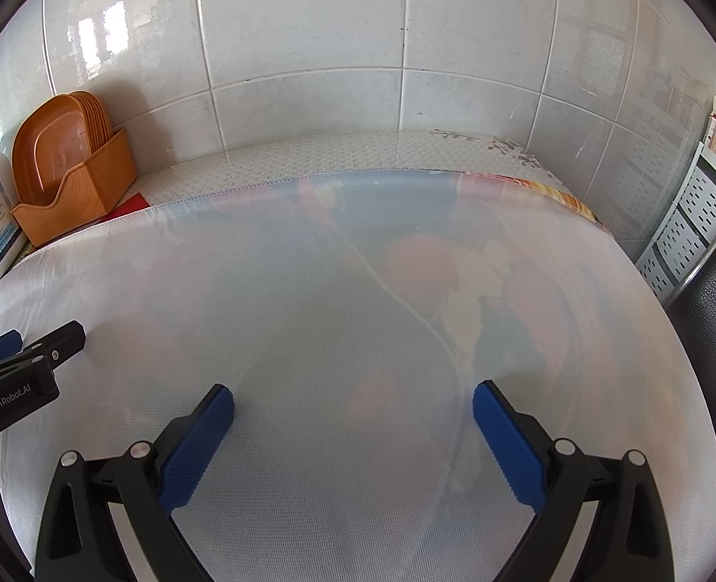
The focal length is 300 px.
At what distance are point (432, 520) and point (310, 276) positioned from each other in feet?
0.413

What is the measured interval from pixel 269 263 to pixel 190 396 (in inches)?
3.22

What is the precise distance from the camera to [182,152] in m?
0.261

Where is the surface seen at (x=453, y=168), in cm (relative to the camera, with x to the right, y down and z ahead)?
(8.3, -10.8, 23.6)

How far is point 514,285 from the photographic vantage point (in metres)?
0.150

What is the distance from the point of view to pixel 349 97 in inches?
10.35

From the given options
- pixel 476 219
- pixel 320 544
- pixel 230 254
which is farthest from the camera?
pixel 476 219

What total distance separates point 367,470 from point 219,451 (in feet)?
0.193

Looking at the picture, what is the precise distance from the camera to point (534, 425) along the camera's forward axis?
0.071 metres

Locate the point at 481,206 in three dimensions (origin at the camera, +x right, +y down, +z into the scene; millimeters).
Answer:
(88, -61, 194)

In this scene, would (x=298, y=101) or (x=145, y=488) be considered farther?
(x=298, y=101)

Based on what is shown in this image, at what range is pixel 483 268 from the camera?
15.7 cm

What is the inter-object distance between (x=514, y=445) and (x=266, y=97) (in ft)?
1.079

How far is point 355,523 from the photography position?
0.081 m

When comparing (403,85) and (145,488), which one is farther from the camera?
(403,85)

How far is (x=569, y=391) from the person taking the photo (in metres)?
0.110

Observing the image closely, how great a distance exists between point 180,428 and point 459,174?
9.01 inches

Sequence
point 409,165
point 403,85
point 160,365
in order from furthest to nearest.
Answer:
point 403,85 → point 409,165 → point 160,365

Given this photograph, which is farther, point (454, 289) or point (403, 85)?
point (403, 85)

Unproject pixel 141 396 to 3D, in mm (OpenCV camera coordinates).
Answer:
(-103, 49, 107)

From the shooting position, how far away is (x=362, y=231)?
6.81 inches

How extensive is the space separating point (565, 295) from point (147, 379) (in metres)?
0.233

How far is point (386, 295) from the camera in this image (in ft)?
0.476
